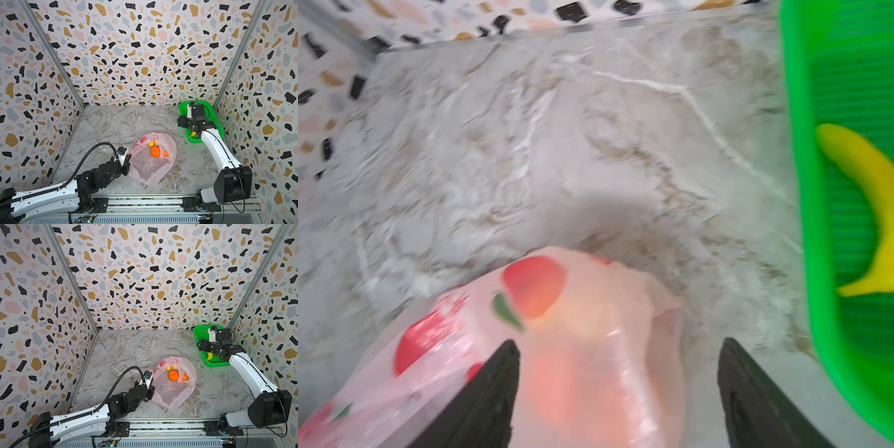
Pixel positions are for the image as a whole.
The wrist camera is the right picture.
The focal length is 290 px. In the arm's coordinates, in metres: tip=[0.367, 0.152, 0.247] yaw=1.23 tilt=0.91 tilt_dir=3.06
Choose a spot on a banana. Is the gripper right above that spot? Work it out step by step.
Banana: at (893, 209)
Going straight down, the gripper lands at: (687, 329)
Gap right in the picture ≈ 0.183 m
Gap up in the picture ≈ 0.086 m
Picture right, in the arm's axes = (cos(yaw), sin(yaw)) = (cos(1.23), sin(1.23)) = (0.334, 0.942)
Picture up, in the arm's axes = (-sin(yaw), cos(yaw)) = (-0.942, 0.334)
Move = gap right × picture right + gap up × picture up = 0.183 × (0.334, 0.942) + 0.086 × (-0.942, 0.334) = (-0.020, 0.201) m
New position = tip + move = (0.367, 0.152) + (-0.020, 0.201) = (0.347, 0.353) m
Length of the move = √((-0.020)² + 0.201²) = 0.202 m
Lined up (within 0.02 m)? 0.202 ≥ 0.02, so no
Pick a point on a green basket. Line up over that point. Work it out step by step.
Green basket: at (795, 110)
Going straight down, the gripper lands at: (687, 329)
Gap right in the picture ≈ 0.110 m
Gap up in the picture ≈ 0.153 m
Picture right, in the arm's axes = (cos(yaw), sin(yaw)) = (cos(1.23), sin(1.23)) = (0.334, 0.942)
Picture up, in the arm's axes = (-sin(yaw), cos(yaw)) = (-0.942, 0.334)
Move = gap right × picture right + gap up × picture up = 0.110 × (0.334, 0.942) + 0.153 × (-0.942, 0.334) = (-0.107, 0.155) m
New position = tip + move = (0.367, 0.152) + (-0.107, 0.155) = (0.260, 0.307) m
Length of the move = √((-0.107)² + 0.155²) = 0.188 m
Lined up before the move (within 0.02 m)? 0.188 ≥ 0.02, so no
